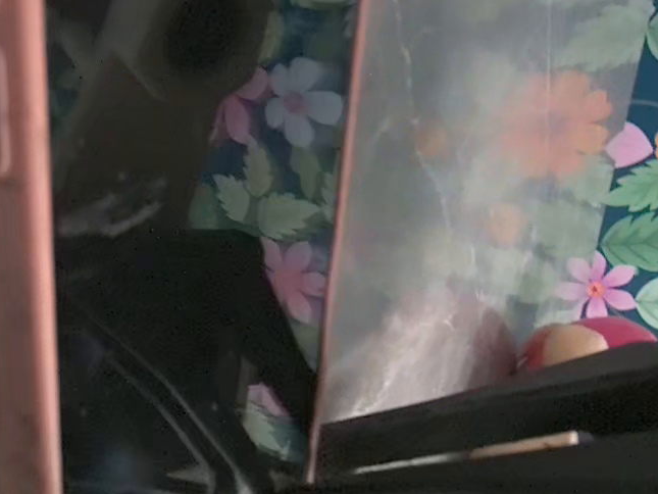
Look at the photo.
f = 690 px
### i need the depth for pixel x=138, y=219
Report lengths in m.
0.089 meters.

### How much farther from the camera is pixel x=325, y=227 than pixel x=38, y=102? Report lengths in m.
0.060 meters.

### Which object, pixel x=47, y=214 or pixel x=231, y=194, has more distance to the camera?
Pixel x=231, y=194.

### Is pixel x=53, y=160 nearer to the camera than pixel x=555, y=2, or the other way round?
Pixel x=53, y=160.

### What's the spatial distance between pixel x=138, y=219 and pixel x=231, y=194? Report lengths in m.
0.021 meters.

